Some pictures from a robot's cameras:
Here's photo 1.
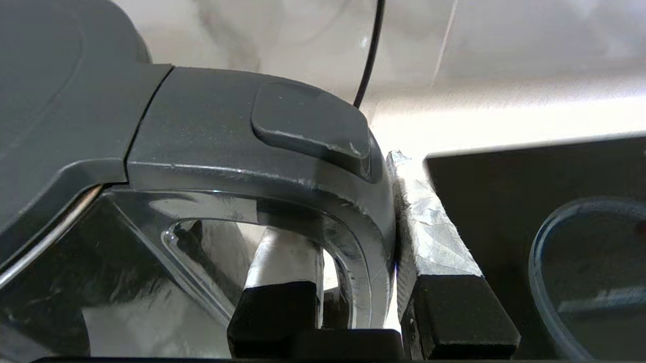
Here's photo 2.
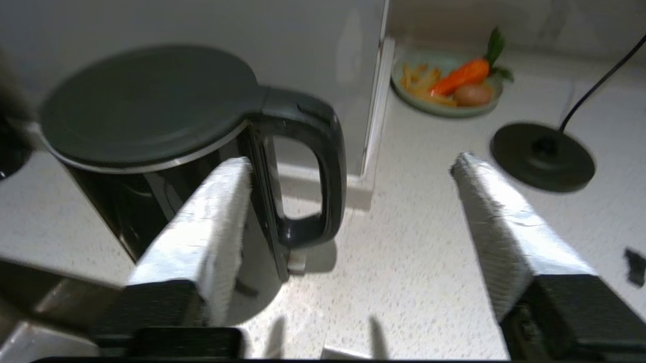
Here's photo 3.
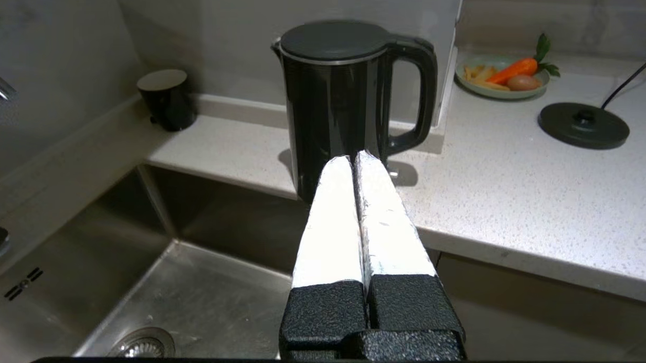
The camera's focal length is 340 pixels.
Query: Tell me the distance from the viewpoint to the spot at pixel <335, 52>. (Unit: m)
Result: 0.369 m
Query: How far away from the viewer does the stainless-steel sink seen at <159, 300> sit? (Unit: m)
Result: 0.637 m
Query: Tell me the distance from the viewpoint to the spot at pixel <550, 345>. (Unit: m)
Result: 0.569 m
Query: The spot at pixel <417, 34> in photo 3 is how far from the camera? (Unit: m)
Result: 0.491 m
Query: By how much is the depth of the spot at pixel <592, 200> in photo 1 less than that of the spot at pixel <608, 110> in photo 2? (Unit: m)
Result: 0.244 m
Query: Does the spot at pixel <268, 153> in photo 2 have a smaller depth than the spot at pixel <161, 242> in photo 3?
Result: Yes
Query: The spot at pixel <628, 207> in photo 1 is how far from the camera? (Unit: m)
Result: 0.356 m
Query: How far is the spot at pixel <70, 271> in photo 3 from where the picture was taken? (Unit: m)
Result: 0.531 m
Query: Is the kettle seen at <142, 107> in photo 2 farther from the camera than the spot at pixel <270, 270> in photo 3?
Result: No
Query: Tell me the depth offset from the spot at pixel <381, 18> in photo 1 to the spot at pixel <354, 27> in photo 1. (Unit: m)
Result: 0.051 m
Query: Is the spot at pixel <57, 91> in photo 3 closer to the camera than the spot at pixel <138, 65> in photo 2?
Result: No
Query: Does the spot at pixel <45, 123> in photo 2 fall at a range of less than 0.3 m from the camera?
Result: Yes
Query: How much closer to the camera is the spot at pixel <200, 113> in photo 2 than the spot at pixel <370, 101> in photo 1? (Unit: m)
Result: 0.216 m
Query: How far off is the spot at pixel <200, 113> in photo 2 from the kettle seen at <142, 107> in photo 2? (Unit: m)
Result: 0.035 m
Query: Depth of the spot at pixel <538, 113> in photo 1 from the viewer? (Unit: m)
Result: 0.426 m
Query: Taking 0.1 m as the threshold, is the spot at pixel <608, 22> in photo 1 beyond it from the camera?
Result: Yes
